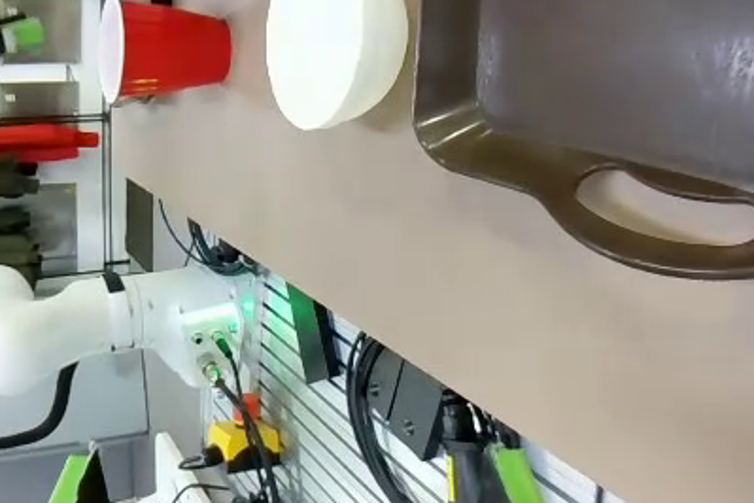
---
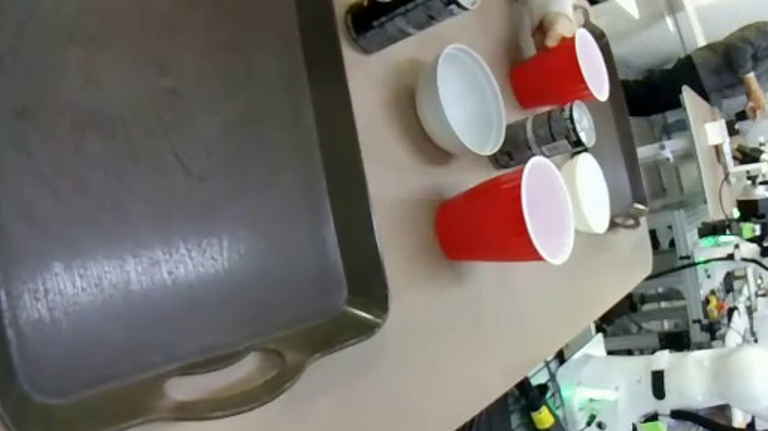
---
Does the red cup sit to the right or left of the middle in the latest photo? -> right
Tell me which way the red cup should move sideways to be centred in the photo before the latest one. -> right
